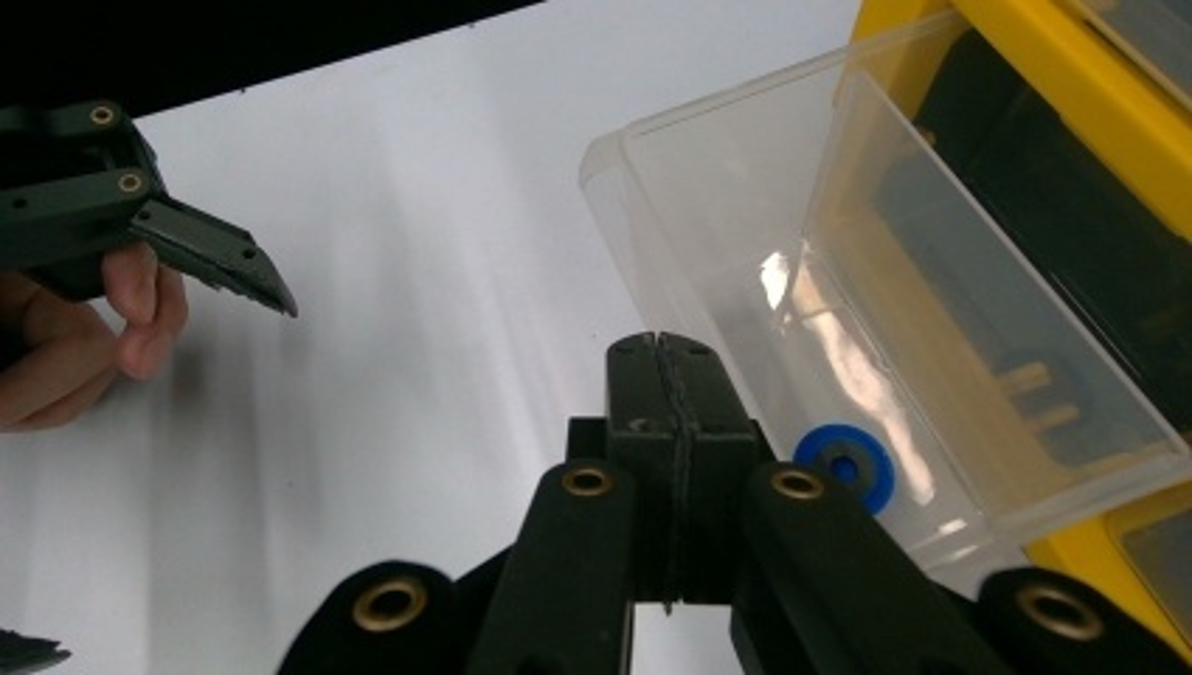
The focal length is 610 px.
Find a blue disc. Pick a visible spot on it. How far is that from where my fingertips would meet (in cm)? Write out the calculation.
Where the fingertips would meet: at (643, 373), depth ≈ 11.2 cm
Blue disc: at (839, 448), depth ≈ 18.9 cm
Ahead = object depth - fingertip depth = 18.9 - 11.2 = 7.7 cm
Right of the fingertips ≈ 6.7 cm
Down from the fingertips ≈ 2.8 cm
Total distance = √(ahead² + right² + down²) = √(7.7² + 6.7² + 2.8²) = 10.6 cm
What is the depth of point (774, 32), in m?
0.32
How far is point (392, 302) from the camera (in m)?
0.26
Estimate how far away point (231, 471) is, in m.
0.23
